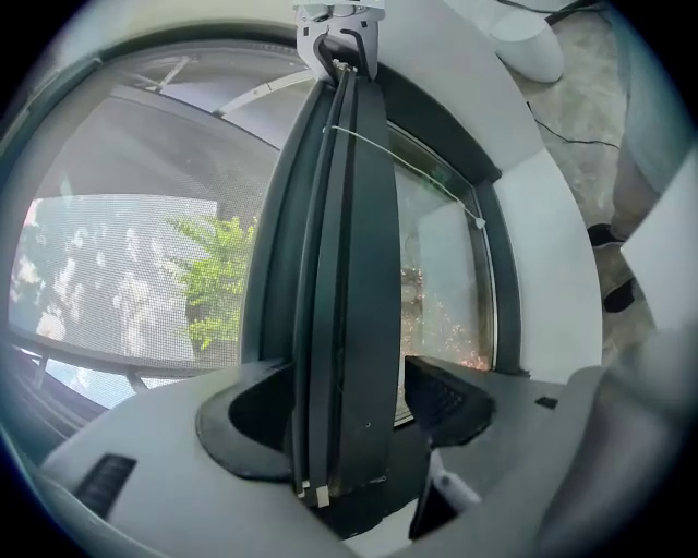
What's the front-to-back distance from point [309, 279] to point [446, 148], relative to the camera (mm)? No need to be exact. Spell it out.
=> Three hundred one millimetres.
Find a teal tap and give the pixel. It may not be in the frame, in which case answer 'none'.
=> none
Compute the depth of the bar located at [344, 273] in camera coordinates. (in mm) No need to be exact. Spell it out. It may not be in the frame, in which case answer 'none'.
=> One hundred thirty-three millimetres.
